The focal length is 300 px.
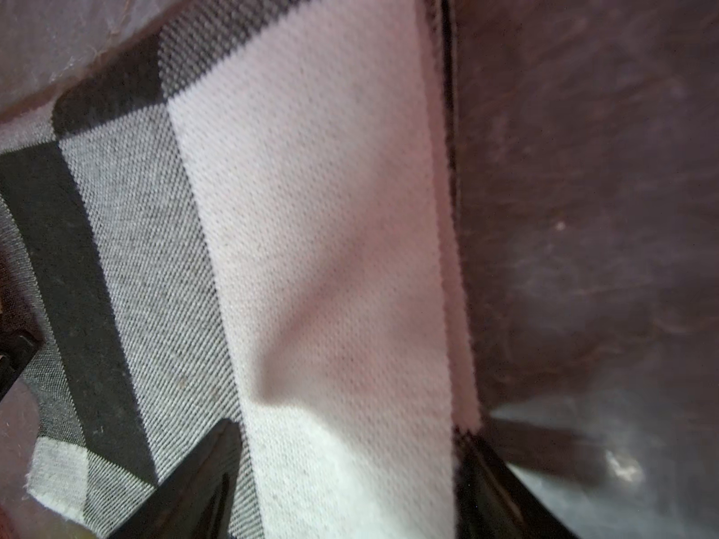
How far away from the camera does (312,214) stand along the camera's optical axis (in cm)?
8.3

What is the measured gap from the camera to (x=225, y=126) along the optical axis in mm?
83

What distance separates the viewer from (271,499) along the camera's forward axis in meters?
0.115

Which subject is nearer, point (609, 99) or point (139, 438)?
point (609, 99)

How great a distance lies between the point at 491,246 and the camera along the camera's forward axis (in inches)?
3.37

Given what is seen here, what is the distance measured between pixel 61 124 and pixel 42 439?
0.728 ft

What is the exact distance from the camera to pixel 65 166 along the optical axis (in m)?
0.122

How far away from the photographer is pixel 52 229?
14.2cm

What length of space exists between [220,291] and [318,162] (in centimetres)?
5.5

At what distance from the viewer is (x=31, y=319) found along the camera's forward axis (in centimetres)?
17.9

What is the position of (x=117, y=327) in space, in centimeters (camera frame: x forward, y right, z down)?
(13.5, -11.6, 2.6)

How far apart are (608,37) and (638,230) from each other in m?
0.039

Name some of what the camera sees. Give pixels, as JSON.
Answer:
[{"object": "scarf", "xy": [307, 209]}]

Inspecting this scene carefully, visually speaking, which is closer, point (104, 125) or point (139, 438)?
point (104, 125)

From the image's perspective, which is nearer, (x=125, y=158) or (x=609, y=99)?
(x=609, y=99)

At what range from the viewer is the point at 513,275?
0.279 ft

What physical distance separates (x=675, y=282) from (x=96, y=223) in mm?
191

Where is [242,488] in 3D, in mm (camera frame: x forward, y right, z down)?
(120, -48, 83)
